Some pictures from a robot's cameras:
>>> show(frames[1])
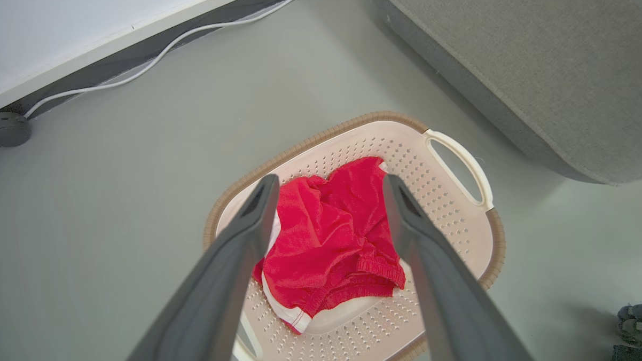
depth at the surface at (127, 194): 0.348 meters.
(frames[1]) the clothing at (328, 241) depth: 0.303 meters.
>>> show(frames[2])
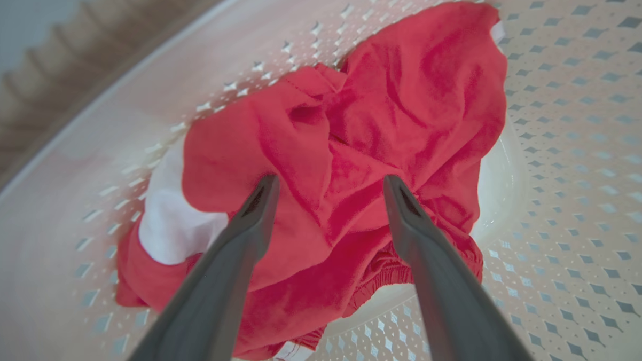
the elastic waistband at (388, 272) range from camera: 0.191 meters.
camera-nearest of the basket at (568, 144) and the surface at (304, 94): The surface at (304, 94).
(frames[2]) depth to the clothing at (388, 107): 0.145 meters.
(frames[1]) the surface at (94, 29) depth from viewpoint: 0.363 meters.
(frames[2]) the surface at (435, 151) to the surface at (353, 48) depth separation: 0.027 meters.
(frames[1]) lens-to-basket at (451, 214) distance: 0.305 meters.
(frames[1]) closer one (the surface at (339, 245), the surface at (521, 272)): The surface at (339, 245).
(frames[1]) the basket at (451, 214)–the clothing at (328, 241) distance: 0.147 meters.
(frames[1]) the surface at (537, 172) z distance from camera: 0.411 meters.
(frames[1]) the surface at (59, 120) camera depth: 0.369 meters.
